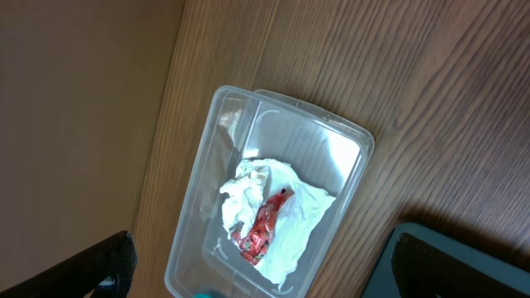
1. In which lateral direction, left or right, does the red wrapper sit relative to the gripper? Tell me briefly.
Left, that's it.
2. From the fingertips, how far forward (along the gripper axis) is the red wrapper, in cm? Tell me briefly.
23.9 cm in the pointing direction.
